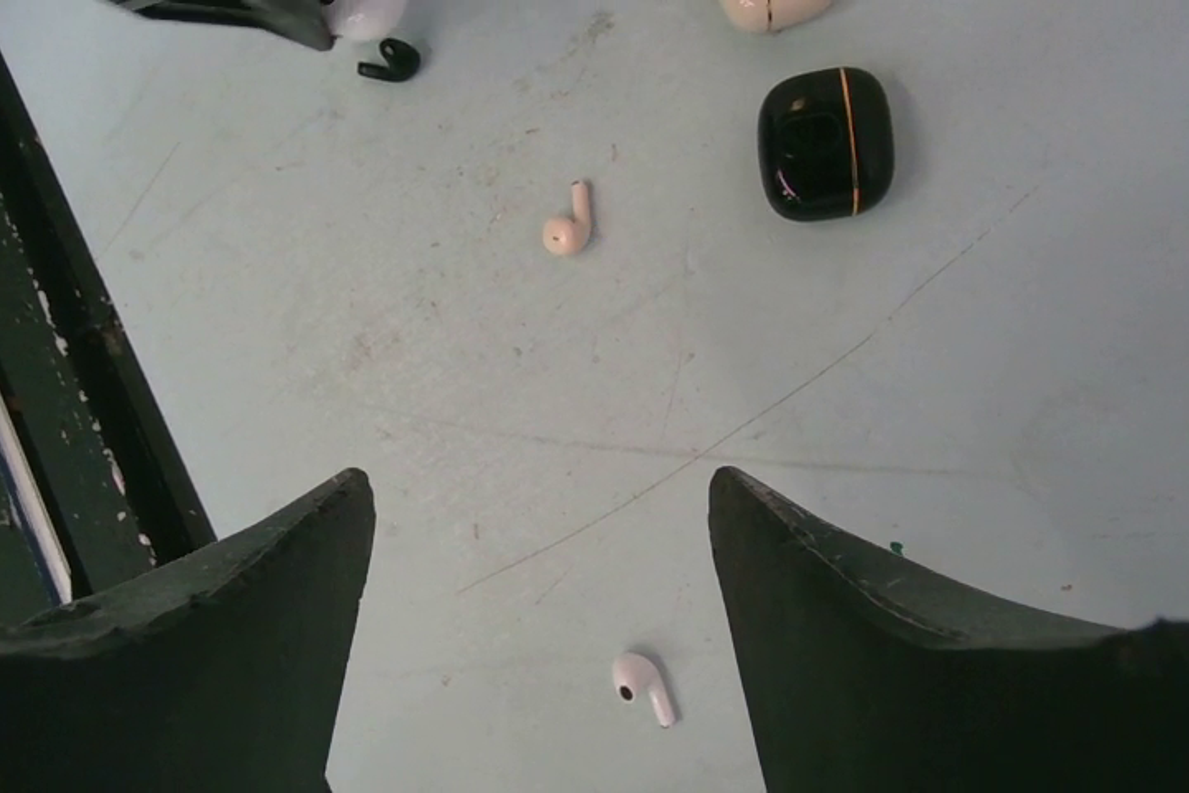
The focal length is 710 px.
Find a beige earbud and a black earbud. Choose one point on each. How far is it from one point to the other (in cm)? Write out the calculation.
Beige earbud: at (567, 230), depth ≈ 27.9 cm
Black earbud: at (402, 56), depth ≈ 30.7 cm
Offset across the image ≈ 10.9 cm
Depth offset = 30.7 − 27.9 = 2.8 cm
Total distance = √(offset across the image² + depth offset²) = √(10.9² + 2.8²) = 11.3 cm
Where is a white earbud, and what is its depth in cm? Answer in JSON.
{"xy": [634, 669], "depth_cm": 27.1}
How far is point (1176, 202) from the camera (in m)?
0.236
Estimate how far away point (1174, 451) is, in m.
0.231
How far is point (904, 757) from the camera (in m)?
0.069
